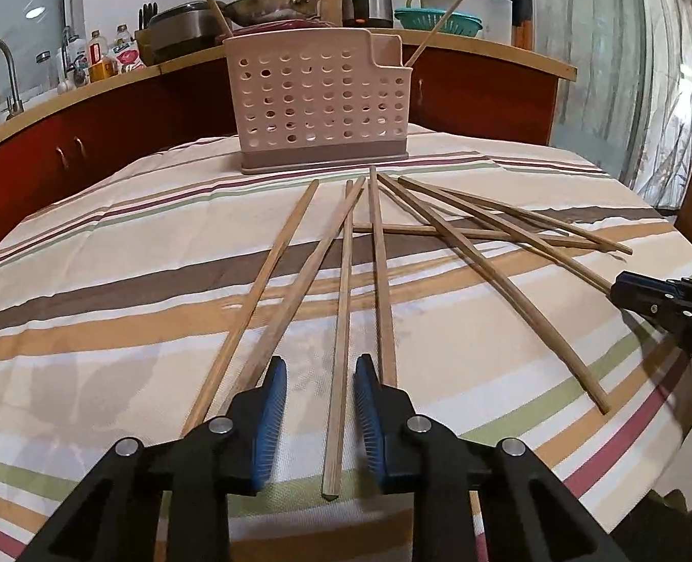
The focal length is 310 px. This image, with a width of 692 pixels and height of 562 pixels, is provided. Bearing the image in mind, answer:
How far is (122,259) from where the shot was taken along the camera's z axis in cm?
19.5

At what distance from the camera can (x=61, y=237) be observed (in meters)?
0.230

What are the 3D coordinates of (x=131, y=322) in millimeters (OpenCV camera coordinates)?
(-123, 23, 149)

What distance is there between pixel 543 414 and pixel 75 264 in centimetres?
33.5

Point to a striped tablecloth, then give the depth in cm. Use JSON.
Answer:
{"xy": [118, 285], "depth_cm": 17.2}

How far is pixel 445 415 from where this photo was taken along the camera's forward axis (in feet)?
0.377

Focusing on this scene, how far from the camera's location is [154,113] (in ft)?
2.372

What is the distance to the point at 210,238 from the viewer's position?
210 mm

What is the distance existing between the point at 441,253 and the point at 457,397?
0.332 feet

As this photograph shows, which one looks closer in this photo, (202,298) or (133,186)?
(202,298)

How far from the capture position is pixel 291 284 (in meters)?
0.173

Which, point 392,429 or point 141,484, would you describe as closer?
point 141,484

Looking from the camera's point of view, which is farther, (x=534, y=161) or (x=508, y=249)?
(x=534, y=161)

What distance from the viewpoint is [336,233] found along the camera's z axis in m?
0.211

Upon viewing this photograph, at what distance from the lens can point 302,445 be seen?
0.106m

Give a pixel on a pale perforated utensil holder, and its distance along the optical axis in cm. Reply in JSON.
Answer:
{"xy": [319, 107], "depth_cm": 27.0}

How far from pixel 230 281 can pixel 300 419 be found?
0.315ft

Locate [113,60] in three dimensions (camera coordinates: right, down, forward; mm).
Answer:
(-836, -834, 698)

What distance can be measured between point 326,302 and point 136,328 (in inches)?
4.26

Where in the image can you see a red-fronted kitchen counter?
[41,149]
